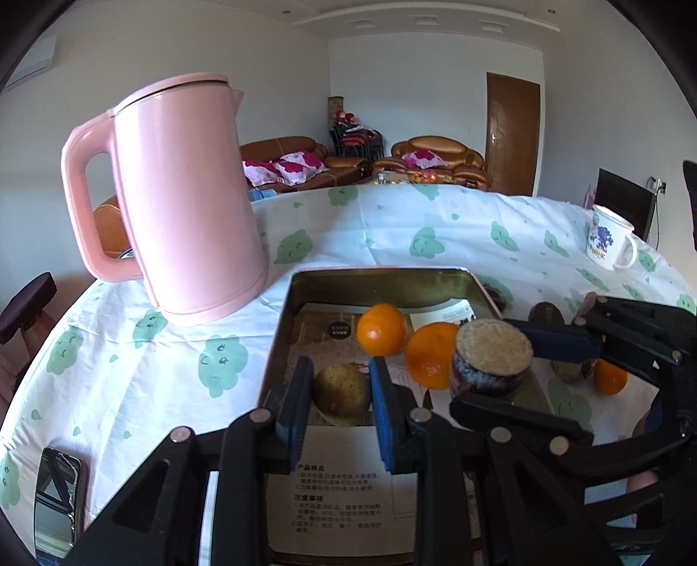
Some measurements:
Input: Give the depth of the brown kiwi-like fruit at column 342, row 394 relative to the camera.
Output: 10.2 centimeters from the camera.
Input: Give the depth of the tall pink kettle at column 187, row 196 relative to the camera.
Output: 18.3 centimeters from the camera.
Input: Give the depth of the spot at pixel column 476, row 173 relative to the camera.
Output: 279.8 centimeters from the camera.
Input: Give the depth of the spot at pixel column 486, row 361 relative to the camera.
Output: 9.1 centimeters from the camera.
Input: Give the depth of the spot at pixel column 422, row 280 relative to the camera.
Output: 21.4 centimeters from the camera.
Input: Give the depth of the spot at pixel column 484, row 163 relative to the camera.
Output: 332.2 centimeters from the camera.
